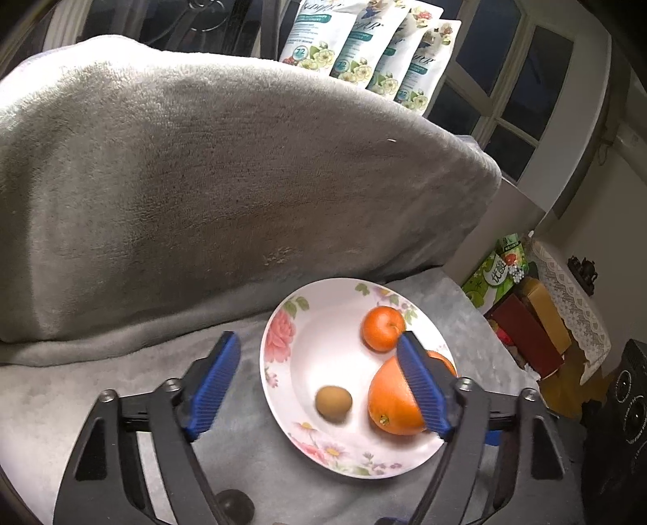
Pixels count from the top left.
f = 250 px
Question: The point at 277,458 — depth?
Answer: Approximately 134 mm.

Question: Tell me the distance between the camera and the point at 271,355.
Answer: I'd estimate 164 mm.

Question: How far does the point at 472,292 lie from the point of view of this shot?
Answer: Looks like 648 mm.

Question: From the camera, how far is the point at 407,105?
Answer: Roughly 331 mm.

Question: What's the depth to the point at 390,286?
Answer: Somewhere near 302 mm.

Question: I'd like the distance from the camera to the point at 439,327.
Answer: About 274 mm.

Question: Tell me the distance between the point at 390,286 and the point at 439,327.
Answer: It's about 82 mm.

